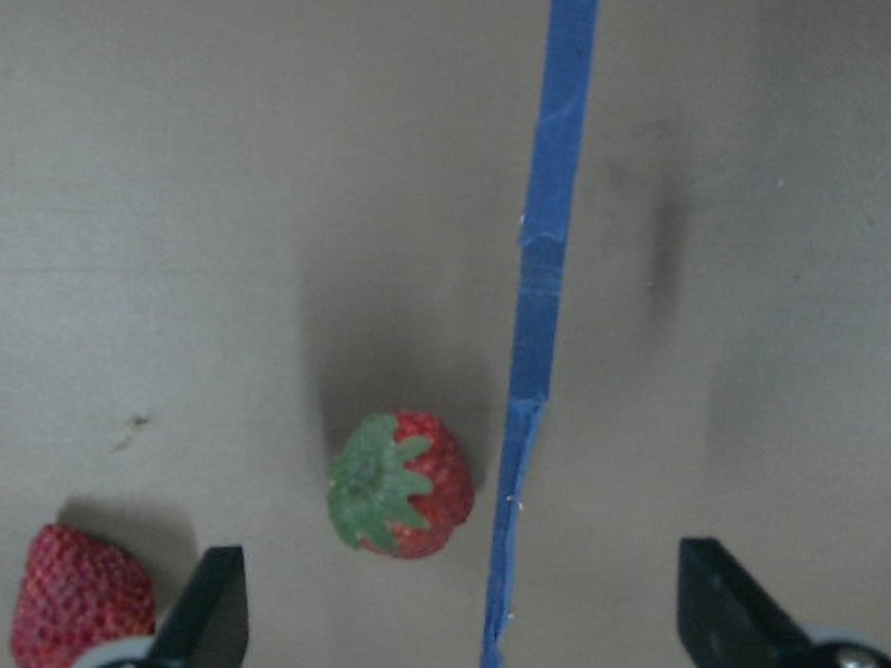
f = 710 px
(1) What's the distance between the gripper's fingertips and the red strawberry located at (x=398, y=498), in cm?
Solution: 2.6 centimetres
